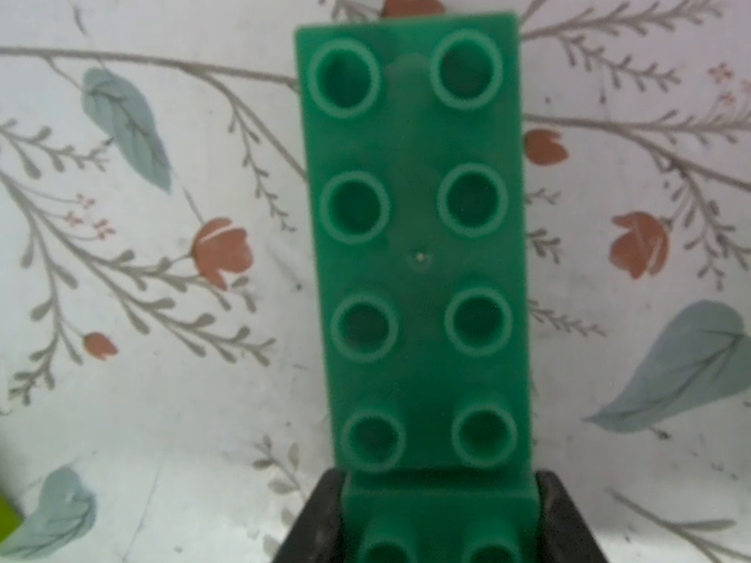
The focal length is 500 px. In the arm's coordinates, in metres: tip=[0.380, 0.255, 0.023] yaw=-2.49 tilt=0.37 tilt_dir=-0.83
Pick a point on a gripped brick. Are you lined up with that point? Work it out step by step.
Gripped brick: at (441, 560)
Spot straight below the gripper: (444, 503)
Error right in the image ≈ 0.001 m
Error up in the image ≈ 0.003 m
Image right, in the arm's axes = (cos(yaw), sin(yaw)) = (cos(-2.49), sin(-2.49)) = (-0.795, -0.606)
Image up, in the arm's axes = (-sin(yaw), cos(yaw)) = (0.606, -0.795)
Move = error right × image right + error up × image up = 0.001 × (-0.795, -0.606) + 0.003 × (0.606, -0.795) = (0.001, -0.003) m
New position = tip + move = (0.380, 0.255) + (0.001, -0.003) = (0.381, 0.252) m
Distance to move = √(0.001² + (-0.003)²) = 0.003 m
Lined up (within 0.02 m)? 0.003 < 0.02, so yes
